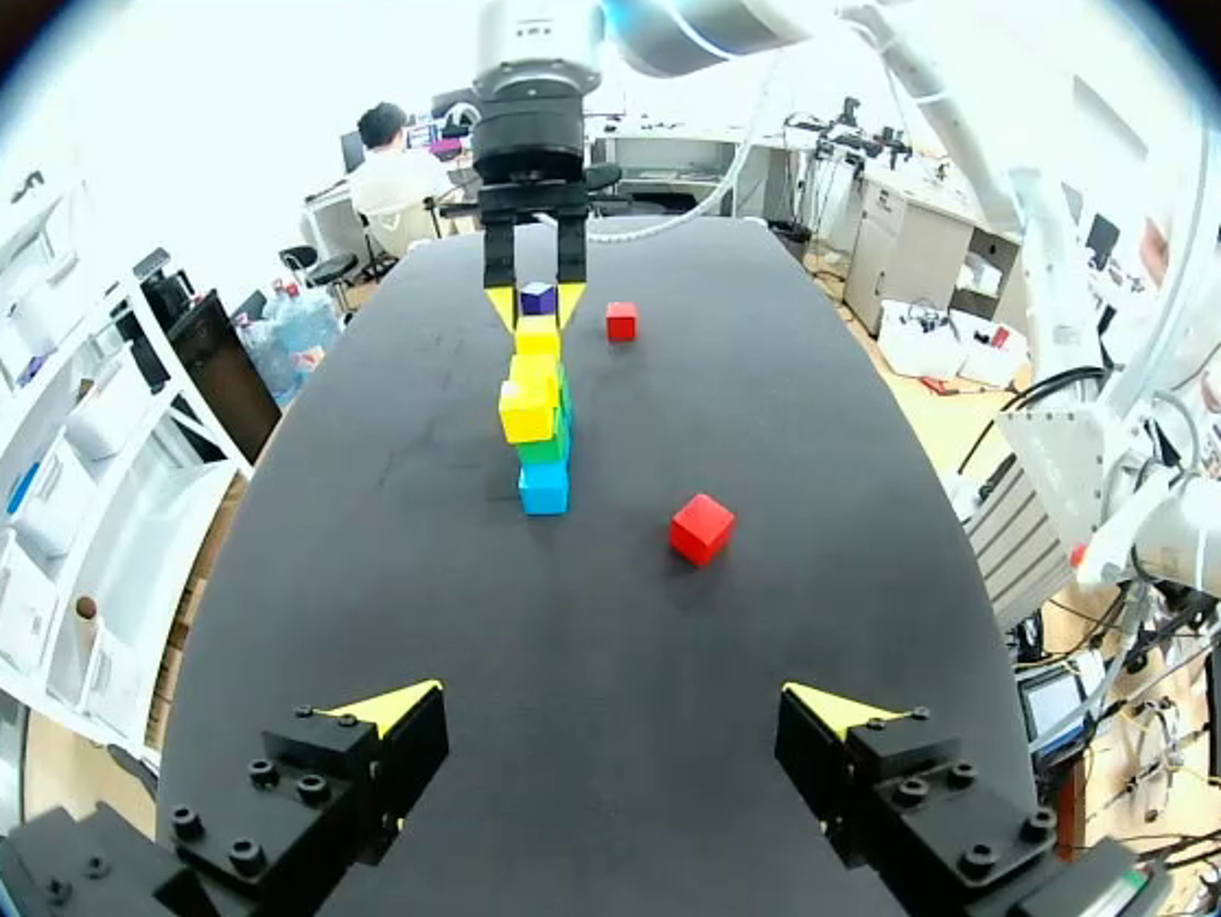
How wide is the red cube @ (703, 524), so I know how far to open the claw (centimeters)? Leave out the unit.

3.6

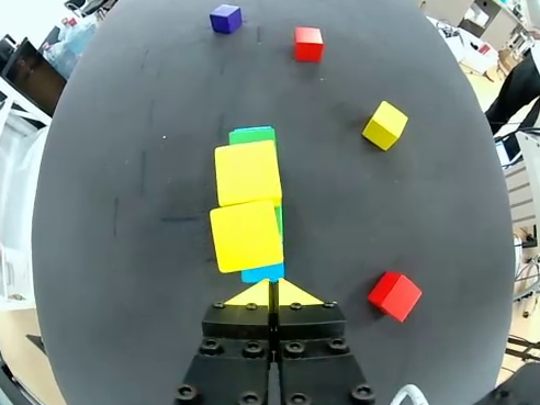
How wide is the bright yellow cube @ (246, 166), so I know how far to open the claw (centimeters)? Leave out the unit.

3.1

